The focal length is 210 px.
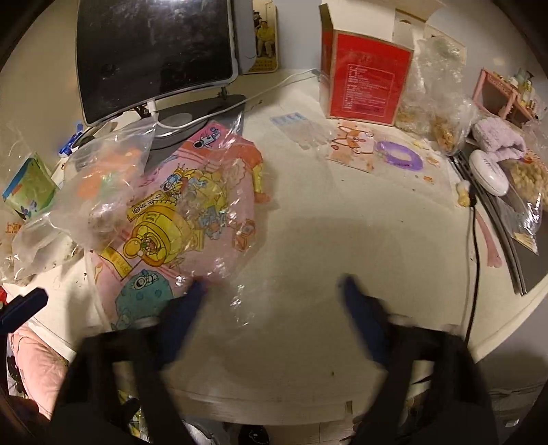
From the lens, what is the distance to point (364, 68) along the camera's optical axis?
7.18 inches

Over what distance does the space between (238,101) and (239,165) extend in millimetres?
216

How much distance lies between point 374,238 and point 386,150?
0.427 ft

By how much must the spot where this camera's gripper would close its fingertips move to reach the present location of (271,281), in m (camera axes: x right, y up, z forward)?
(-0.001, 0.000, 0.007)

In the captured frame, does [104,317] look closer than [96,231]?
Yes

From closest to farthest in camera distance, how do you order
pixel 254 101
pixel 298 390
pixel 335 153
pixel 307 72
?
pixel 298 390 < pixel 335 153 < pixel 254 101 < pixel 307 72

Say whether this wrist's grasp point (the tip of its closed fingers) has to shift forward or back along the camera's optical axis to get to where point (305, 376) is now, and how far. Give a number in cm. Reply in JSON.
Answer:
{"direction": "back", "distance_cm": 2.7}

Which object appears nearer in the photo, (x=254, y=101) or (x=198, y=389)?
(x=198, y=389)

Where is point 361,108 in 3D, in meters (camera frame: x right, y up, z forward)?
(0.120, 0.159, 0.231)

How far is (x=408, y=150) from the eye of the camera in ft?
0.699

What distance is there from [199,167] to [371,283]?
0.573 ft

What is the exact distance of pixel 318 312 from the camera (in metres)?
0.124

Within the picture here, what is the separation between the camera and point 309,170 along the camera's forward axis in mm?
193

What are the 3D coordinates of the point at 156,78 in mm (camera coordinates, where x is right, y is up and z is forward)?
(-130, 167, 164)

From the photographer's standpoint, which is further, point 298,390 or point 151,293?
point 151,293

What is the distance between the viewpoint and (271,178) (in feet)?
0.621

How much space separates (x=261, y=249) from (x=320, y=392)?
10.7 cm

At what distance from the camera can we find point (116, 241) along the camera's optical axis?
14.8cm

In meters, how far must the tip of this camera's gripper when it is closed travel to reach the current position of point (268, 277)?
0.010

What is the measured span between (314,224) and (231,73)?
17.9 centimetres

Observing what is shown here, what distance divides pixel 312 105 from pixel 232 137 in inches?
6.66

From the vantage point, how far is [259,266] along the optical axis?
142 mm

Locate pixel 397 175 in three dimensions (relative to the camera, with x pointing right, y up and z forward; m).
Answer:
(0.132, 0.054, 0.188)

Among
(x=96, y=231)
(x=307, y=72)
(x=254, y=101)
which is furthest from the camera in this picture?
(x=307, y=72)

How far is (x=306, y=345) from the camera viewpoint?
113 millimetres

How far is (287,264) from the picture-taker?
0.467ft

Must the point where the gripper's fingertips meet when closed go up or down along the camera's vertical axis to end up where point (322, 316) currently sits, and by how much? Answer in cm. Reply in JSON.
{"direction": "down", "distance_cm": 2.1}
